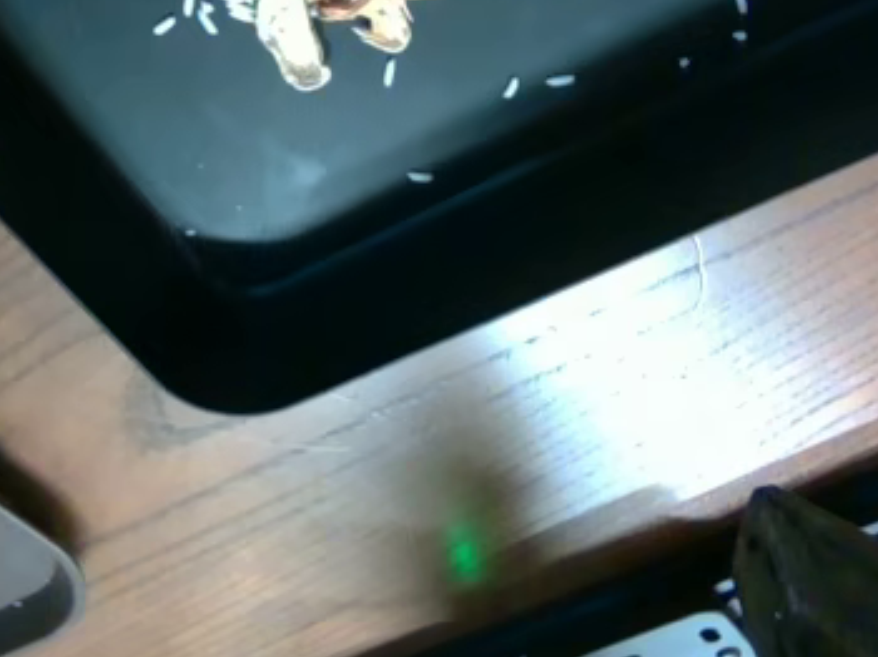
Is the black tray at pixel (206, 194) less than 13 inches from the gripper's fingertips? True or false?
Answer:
True.
